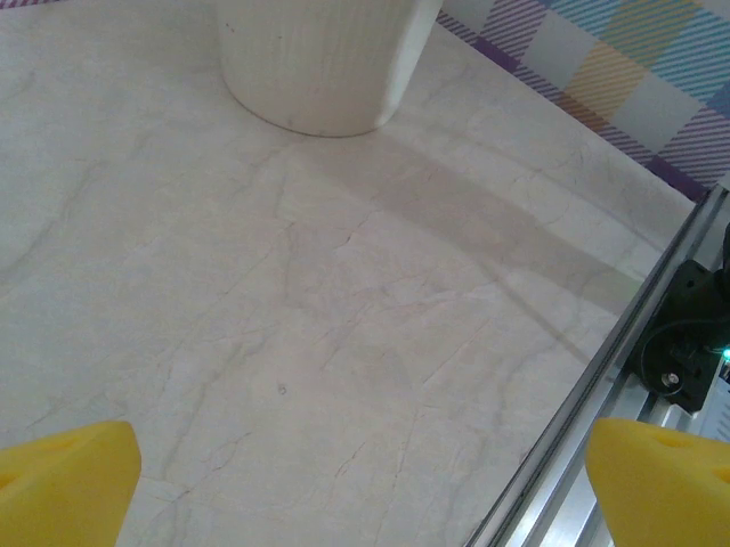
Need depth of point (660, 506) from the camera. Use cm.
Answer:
~7.3 centimetres.
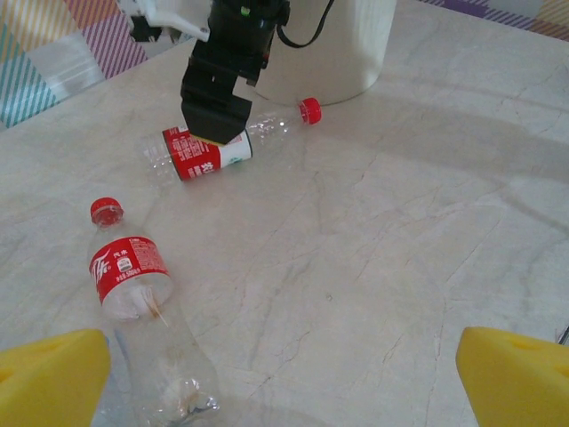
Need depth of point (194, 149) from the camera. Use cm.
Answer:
~38.9 centimetres.
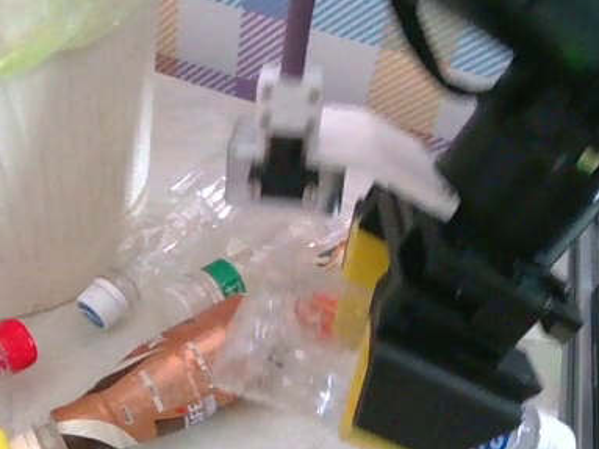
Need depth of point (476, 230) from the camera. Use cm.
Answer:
~20.1 centimetres.
